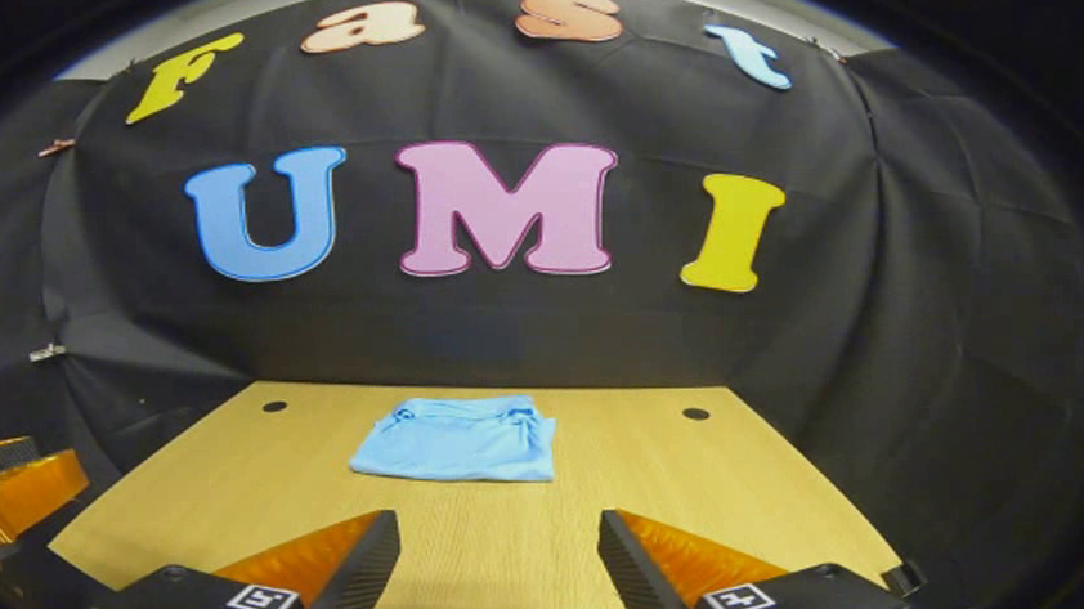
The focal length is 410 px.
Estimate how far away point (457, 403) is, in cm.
43.1
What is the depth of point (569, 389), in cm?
48.7
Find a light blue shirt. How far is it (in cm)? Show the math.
Position in the image: (448, 440)
Edges: (366, 438), (551, 438)
Size in pixels = 551 − 366 = 185 px
True size ≈ 17.4 cm
Distance = focal length × true size ÷ size in pixels = 410 × 17.4 ÷ 185 = 38.6 cm
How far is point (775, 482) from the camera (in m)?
0.30
